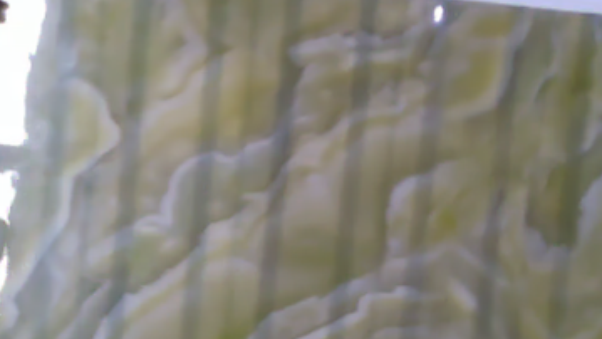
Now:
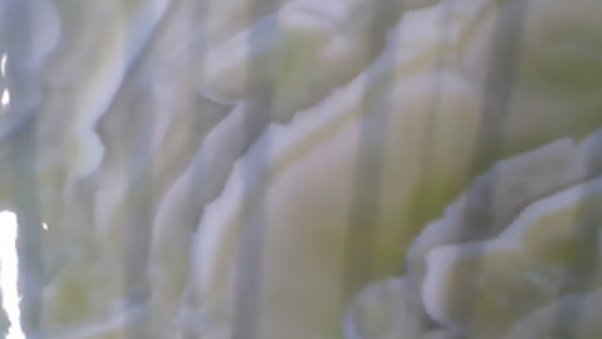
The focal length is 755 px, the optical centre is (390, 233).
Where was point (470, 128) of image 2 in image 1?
[252, 292]
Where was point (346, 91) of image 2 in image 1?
[174, 271]
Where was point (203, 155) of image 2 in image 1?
[82, 314]
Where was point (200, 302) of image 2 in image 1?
out of view
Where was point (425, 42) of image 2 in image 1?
[222, 241]
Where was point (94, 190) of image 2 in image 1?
out of view
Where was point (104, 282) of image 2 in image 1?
out of view
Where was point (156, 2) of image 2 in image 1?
[59, 222]
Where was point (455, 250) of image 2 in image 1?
out of view
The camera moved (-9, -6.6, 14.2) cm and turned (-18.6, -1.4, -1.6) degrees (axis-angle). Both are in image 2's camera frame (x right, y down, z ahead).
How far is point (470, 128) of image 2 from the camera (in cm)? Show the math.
Match in image 1: (252, 292)
Lens distortion: small
With the camera's turn undone = (252, 292) rotated by (18.6, 1.4, 1.6) degrees = (269, 39)
Shift in x = 269 − 470 = -201 px
Pixels from centre = 269 − 390 = -121 px
Depth = (focal length × move right − pixels from centre × move ahead) ÷ shift = (755 × (-9) − (-121) × 14.2) ÷ (-201) = (-6795 − (-1718.2)) ÷ (-201) = -5076.8 ÷ (-201) = 25.3 cm
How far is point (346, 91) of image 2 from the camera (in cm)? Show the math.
Match in image 1: (174, 271)
Lens distortion: small
With the camera's turn undone = (174, 271) rotated by (18.6, 1.4, 1.6) degrees = (189, 15)
Shift in x = 189 − 346 = -157 px
Pixels from centre = 189 − 390 = -201 px
Depth = (focal length × move right − pixels from centre × move ahead) ÷ shift = (755 × (-9) − (-201) × 14.2) ÷ (-157) = (-6795 − (-2854.2)) ÷ (-157) = -3940.8 ÷ (-157) = 25.1 cm
